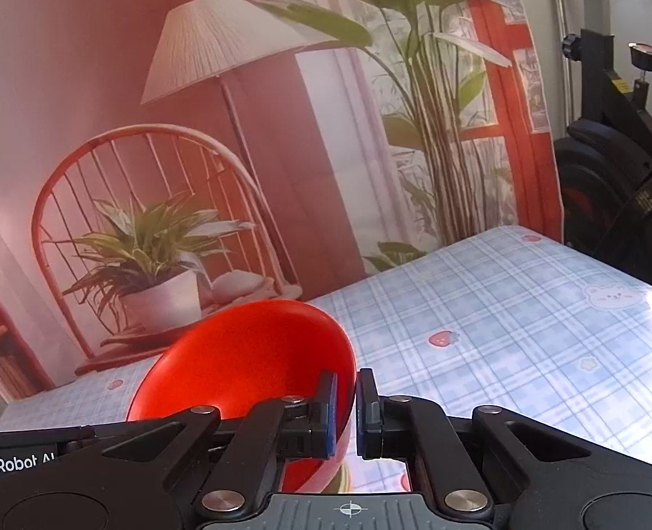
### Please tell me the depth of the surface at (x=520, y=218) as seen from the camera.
The z-distance from the camera to the surface at (x=520, y=218) is 68.4 centimeters.

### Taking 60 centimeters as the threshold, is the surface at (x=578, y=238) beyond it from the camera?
Yes.

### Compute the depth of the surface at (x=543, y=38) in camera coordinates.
Seen from the camera, the surface at (x=543, y=38) lies at a depth of 85.9 centimeters.

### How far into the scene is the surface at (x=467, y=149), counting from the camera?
Looking through the camera, the surface at (x=467, y=149) is about 63.1 centimeters away.

